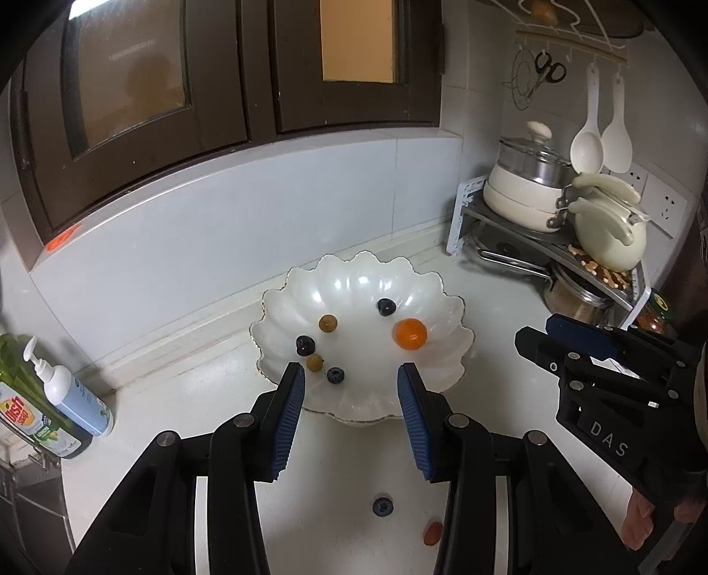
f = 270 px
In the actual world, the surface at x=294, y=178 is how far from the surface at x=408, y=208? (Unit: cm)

It's about 25 centimetres.

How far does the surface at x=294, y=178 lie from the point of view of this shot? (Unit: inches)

About 13 inches from the camera.

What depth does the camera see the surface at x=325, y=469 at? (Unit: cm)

Close to 27 centimetres.

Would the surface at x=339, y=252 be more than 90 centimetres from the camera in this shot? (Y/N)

N.

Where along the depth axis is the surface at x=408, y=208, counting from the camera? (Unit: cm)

Maybe 50 centimetres.

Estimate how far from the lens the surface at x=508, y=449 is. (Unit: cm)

Somewhere near 6 centimetres.

